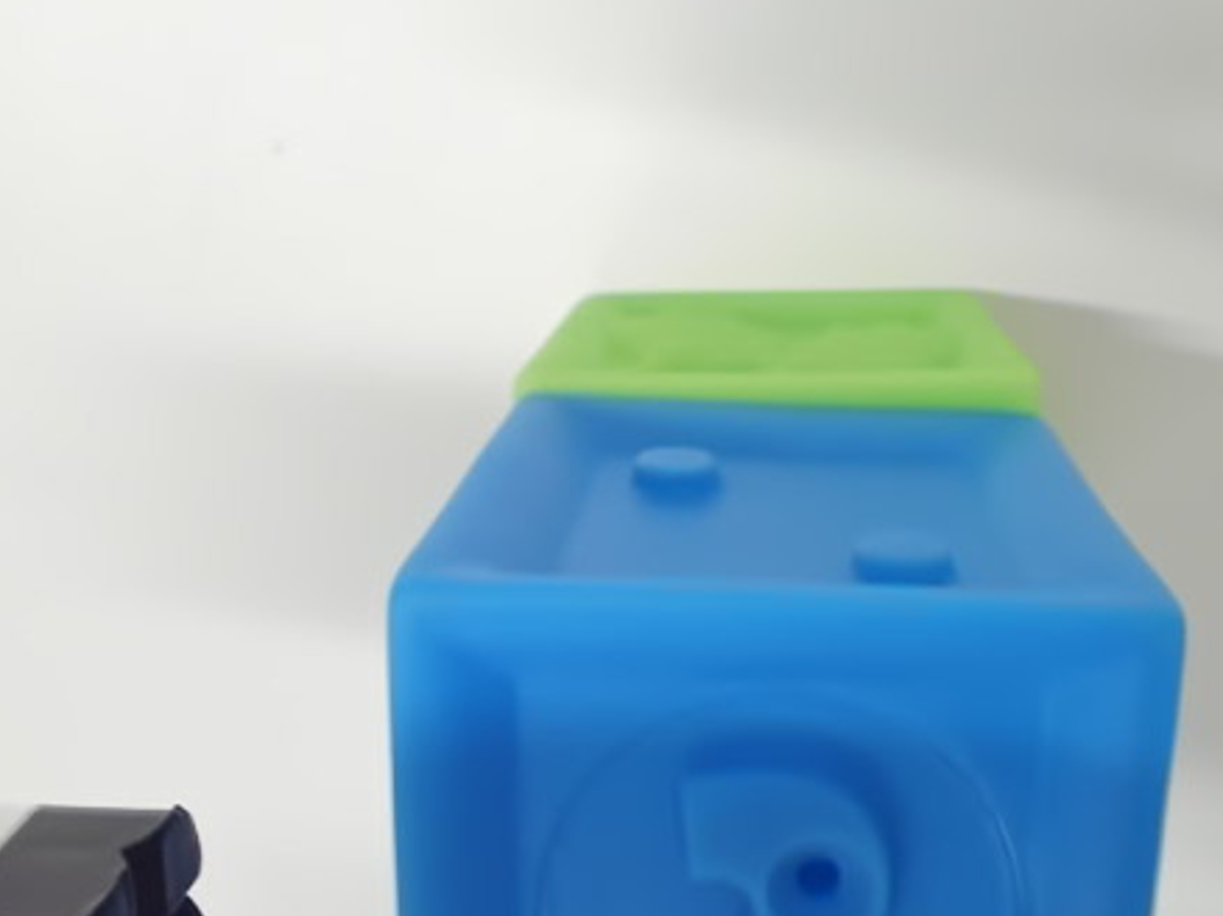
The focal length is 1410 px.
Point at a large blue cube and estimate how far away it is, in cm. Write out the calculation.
Location: (786, 699)
Endpoints: (397, 772), (1165, 772)
Size in the image = 1165 - 397 = 768 px
Actual size ~ 5.2 cm
Depth = focal length * actual size / size in the image = 1410 * 5.2 / 768 = 9.5 cm
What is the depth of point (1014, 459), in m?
0.129
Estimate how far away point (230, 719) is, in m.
0.211
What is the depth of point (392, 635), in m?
0.094
